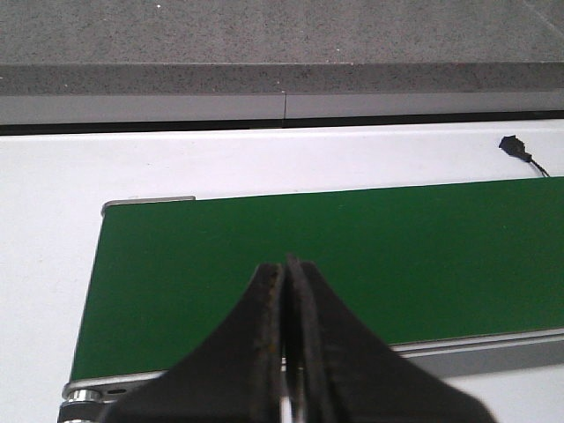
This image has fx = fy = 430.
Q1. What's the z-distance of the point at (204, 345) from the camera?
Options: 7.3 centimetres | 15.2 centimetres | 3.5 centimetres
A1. 7.3 centimetres

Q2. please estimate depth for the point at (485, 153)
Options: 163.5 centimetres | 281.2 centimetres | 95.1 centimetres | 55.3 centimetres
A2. 55.3 centimetres

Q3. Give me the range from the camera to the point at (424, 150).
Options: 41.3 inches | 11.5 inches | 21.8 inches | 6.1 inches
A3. 21.8 inches

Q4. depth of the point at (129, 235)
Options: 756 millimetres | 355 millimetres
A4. 355 millimetres

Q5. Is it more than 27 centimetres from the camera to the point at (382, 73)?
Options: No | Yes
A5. Yes

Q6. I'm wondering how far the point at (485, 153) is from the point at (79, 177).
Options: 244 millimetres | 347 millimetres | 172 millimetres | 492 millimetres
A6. 492 millimetres

